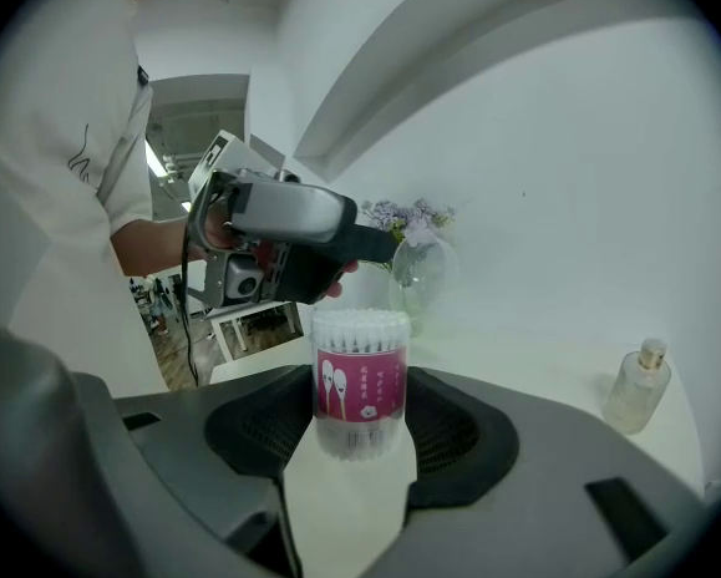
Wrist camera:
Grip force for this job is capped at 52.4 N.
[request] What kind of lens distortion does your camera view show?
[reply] Wide-angle fisheye distortion
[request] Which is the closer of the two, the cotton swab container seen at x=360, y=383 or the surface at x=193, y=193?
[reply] Should be the cotton swab container seen at x=360, y=383.
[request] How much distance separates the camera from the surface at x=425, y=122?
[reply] The camera is 14.6in from the surface at x=425, y=122.
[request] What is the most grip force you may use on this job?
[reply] 52.4 N
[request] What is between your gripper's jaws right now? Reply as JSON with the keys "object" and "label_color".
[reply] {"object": "tub of cotton swabs", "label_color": "pink"}
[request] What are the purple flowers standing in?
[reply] A clear glass vase
